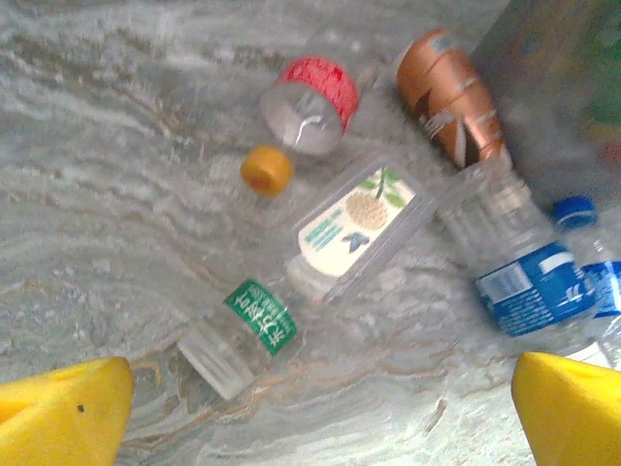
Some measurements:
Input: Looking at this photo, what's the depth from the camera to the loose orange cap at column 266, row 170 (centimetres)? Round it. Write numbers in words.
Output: Twenty-three centimetres
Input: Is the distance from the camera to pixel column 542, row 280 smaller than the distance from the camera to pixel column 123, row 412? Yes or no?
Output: No
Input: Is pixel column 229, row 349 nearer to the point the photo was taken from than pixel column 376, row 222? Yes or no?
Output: Yes
